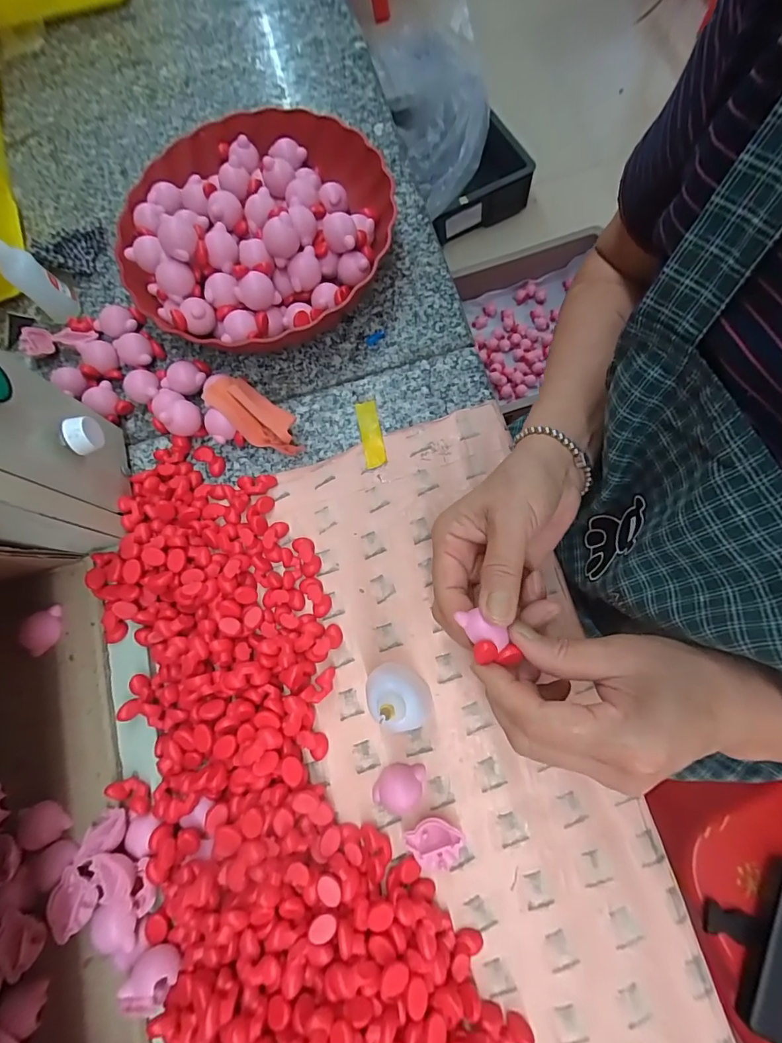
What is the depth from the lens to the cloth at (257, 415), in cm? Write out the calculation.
Edges: (206, 382), (300, 450)
True size across the view ≈ 9.6 cm
Apparent size = √((300 − 206)² + (450 − 382)²) = 116 px
Focal length ≈ 450 px
Depth = focal length × true size / apparent size = 450 × 9.6 / 116 = 37.2 cm
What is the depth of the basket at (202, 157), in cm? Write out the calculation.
Edges: (116, 227), (394, 227)
True size across the view ≈ 24.6 cm
Apparent size = 394 − 116 = 278 px
Depth = focal length × true size / apparent size = 450 × 24.6 / 278 = 39.8 cm
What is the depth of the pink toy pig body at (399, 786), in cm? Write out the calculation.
Edges: (399, 762), (399, 817)
True size across the view ≈ 3.7 cm
Apparent size = 817 − 762 = 55 px
Depth = focal length × true size / apparent size = 450 × 3.7 / 55 = 30.3 cm
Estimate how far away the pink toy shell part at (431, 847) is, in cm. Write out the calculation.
Edges: (421, 820), (455, 866)
True size across the view ≈ 3.7 cm
Apparent size = √((455 − 421)² + (866 − 820)²) = 57 px
Depth = focal length × true size / apparent size = 450 × 3.7 / 57 = 29.2 cm
